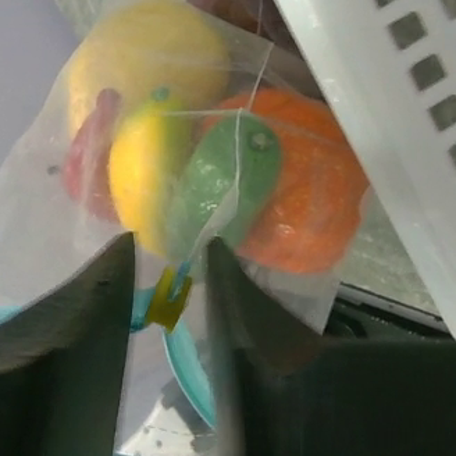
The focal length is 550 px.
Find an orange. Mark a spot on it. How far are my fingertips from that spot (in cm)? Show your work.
Where the fingertips would meet: pixel (168, 248), depth ≈ 14.9 cm
Orange: pixel (303, 232), depth ≈ 21.6 cm
Ahead = object depth − fingertip depth = 21.6 − 14.9 = 6.7 cm
Right of the fingertips ≈ 5.1 cm
Down from the fingertips ≈ 0.2 cm
Total distance = √(ahead² + right² + down²) = √(6.7² + 5.1² + 0.2²) = 8.4 cm
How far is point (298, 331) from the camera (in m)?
0.083
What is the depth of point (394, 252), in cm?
34.9
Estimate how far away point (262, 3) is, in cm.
24.9
